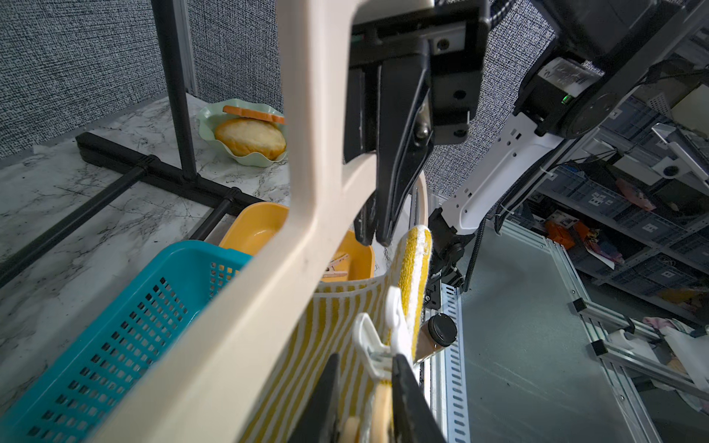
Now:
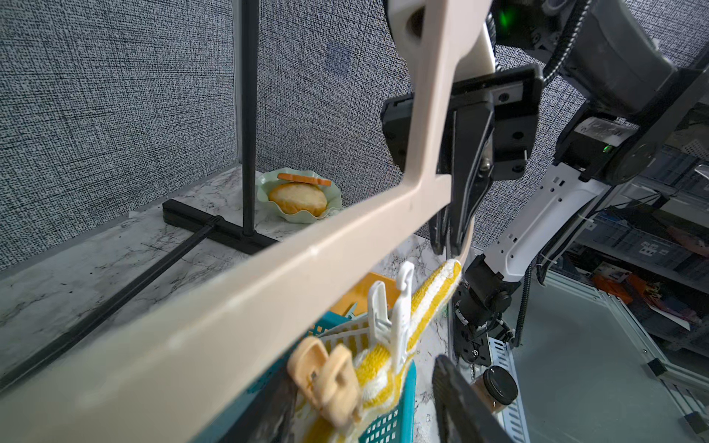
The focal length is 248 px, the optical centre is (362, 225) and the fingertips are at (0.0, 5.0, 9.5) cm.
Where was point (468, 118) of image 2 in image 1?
[396, 76]
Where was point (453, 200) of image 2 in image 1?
[379, 186]
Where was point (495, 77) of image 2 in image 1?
[433, 14]
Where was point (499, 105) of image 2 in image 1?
[437, 55]
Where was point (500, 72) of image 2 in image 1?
[440, 6]
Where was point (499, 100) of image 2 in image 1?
[438, 48]
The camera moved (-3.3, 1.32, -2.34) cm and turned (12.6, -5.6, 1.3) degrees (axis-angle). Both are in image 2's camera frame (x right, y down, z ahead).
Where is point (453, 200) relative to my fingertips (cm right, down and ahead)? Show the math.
Same point in image 1: (379, 186)
Lens distortion: small
Without the rotation = (379, 186) rotated by (-12.6, 5.6, -1.3) degrees = (403, 240)
Disparity in x = 403 - 453 = -50 px
Pixels from centre = 403 - 362 = 41 px
Depth = (focal length * move right - pixels from centre * move ahead) / disparity = (248 * (-3.3) - 41 * (-2.34)) / (-50) = (-818.4 - (-95.94)) / (-50) = -722.46 / (-50) = 14.4 cm
Right of the camera = (x - centre x) * depth / focal length = (453 - 362) * 14.4 / 248 = 5.3 cm
Down from the camera = (y - centre y) * depth / focal length = (200 - 225) * 14.4 / 248 = -1.5 cm
Offset = (right, down, depth) - fingertips = (5.3, -1.5, 14.4) - (0.0, 5.0, 9.5) = (5.3, -6.5, 4.9) cm
Between the fingers? no
